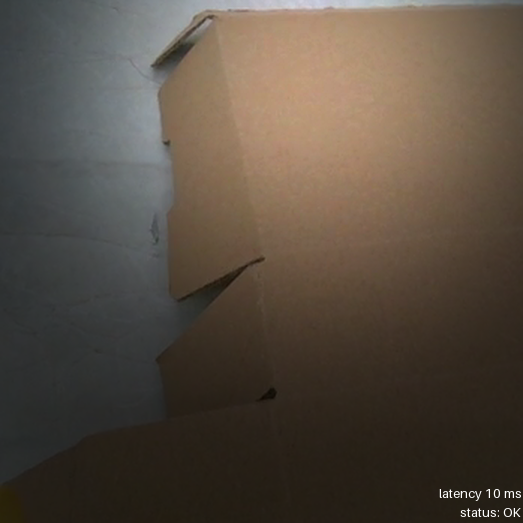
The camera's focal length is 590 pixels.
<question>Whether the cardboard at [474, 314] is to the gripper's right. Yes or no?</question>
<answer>yes</answer>
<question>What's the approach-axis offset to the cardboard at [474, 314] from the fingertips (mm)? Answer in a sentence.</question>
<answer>Measured along the approach axis, the fingertips are short of the cardboard at [474, 314] by 63mm.</answer>
